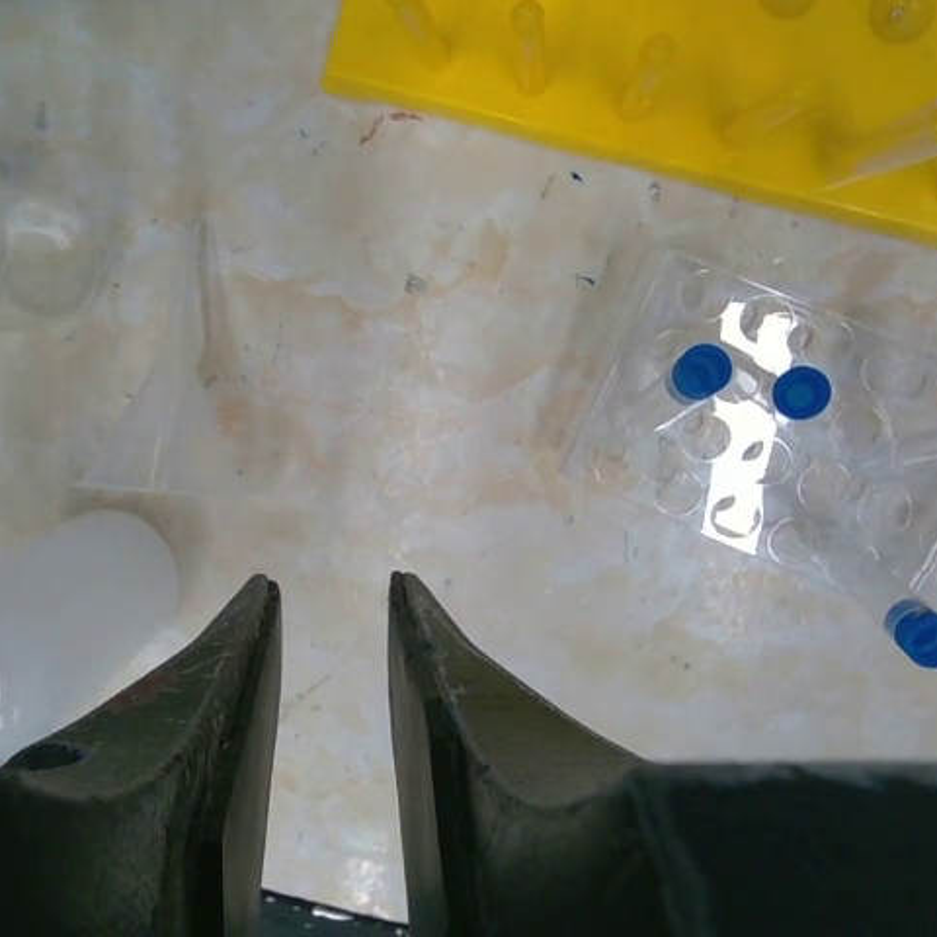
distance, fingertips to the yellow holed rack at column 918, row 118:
17 cm
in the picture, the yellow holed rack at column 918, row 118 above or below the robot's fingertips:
above
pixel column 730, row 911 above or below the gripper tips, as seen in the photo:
below
